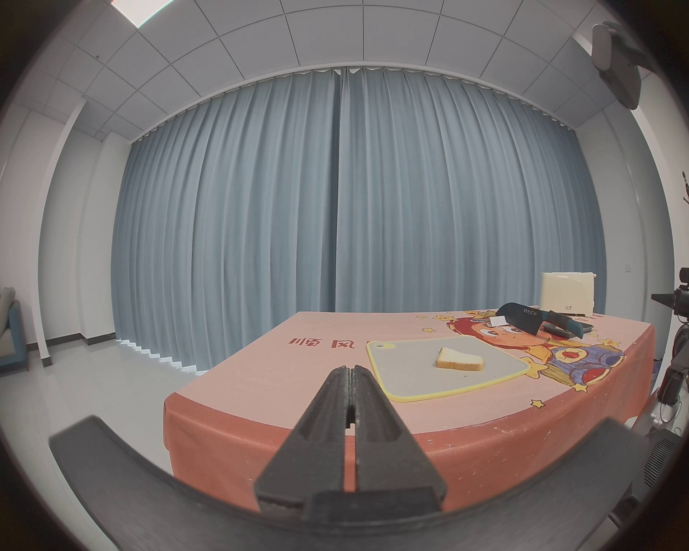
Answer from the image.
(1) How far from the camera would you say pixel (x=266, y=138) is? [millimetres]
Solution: around 1258 millimetres
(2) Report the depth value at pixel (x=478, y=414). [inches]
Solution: around 5.8 inches
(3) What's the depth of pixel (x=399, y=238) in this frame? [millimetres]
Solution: around 1172 millimetres
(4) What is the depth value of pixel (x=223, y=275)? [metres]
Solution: around 1.283 metres
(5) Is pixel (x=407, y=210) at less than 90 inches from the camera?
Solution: yes
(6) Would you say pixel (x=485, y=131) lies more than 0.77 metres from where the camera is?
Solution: yes
